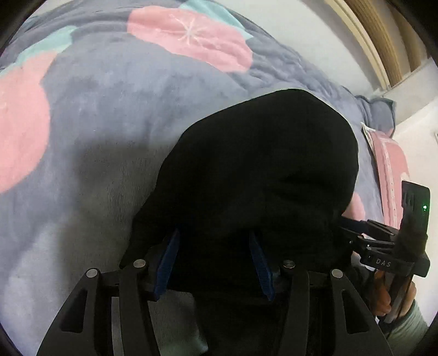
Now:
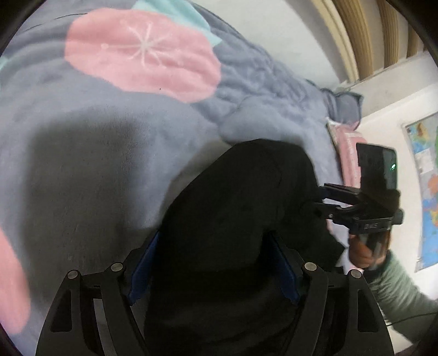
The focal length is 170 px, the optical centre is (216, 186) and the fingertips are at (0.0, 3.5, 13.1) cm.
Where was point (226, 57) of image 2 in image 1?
[257, 48]
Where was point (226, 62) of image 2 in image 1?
[257, 51]
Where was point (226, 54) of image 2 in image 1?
[256, 45]
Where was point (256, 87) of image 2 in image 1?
[285, 75]
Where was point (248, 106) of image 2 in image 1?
[277, 85]
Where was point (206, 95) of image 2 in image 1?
[239, 70]
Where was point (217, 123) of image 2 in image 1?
[248, 90]
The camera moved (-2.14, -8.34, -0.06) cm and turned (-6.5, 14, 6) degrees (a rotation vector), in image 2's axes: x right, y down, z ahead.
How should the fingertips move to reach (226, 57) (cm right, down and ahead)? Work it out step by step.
In image 1: (257, 48)
Lens distortion: too large to triangulate
Depth by eye: about 21.8 cm
Right of the camera: about 1.7 cm
Down from the camera: about -20.9 cm
Offset = (right, down, depth) - fingertips = (1.7, -20.9, 21.8) - (0.0, 3.5, 13.1) = (1.7, -24.4, 8.7) cm
If I closed now, would that point be between the fingertips? no
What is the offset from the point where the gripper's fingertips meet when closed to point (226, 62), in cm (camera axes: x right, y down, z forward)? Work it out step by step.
In image 1: (257, 51)
Lens distortion: too large to triangulate
Depth by eye: about 21.8 cm
Right of the camera: about 1.6 cm
Down from the camera: about -19.9 cm
Offset = (right, down, depth) - fingertips = (1.6, -19.9, 21.8) - (0.0, 3.5, 13.1) = (1.6, -23.4, 8.7) cm
If I closed now, would that point be between the fingertips? no
